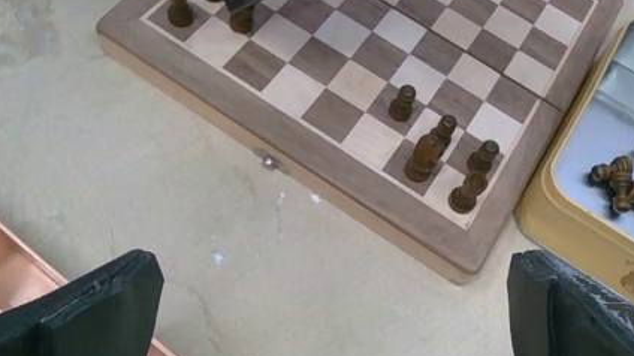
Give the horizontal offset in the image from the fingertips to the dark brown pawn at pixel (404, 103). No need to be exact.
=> right by 3 cm
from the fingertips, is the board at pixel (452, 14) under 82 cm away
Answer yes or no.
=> yes
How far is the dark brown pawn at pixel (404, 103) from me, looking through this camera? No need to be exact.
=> 41 cm
